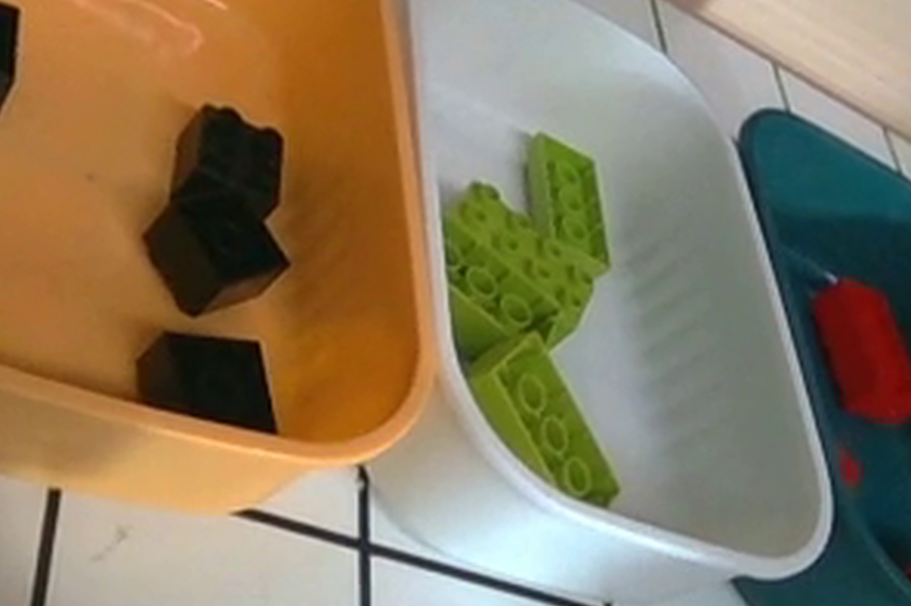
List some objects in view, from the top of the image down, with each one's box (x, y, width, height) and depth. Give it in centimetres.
1. black toy block: [173, 105, 111, 115]; 39.6 cm
2. green toy block: [528, 133, 83, 142]; 51.2 cm
3. green toy block: [445, 182, 148, 164]; 45.0 cm
4. black toy block: [145, 192, 142, 123]; 37.5 cm
5. green toy block: [442, 213, 114, 146]; 43.8 cm
6. black toy block: [139, 331, 139, 102]; 34.4 cm
7. green toy block: [466, 334, 155, 173]; 39.6 cm

